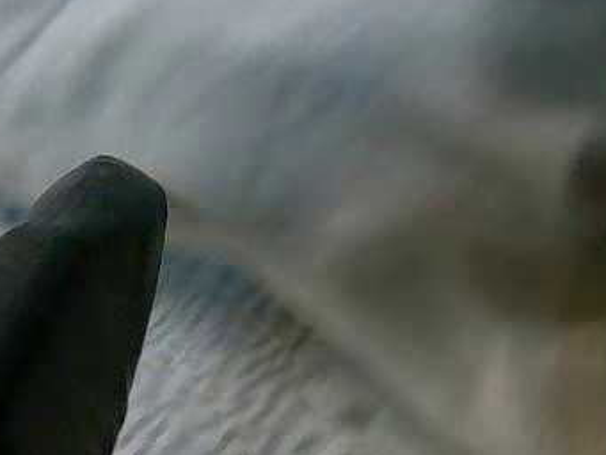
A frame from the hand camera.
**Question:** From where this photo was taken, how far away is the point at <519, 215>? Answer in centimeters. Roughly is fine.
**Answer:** 9 cm

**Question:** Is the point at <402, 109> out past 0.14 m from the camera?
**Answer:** No

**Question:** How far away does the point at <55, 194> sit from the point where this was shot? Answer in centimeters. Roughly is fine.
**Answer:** 9 cm

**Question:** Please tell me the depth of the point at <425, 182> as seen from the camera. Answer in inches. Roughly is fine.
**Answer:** 3 in

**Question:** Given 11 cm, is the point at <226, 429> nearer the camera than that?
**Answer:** No

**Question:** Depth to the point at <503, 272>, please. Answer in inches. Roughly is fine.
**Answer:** 4 in

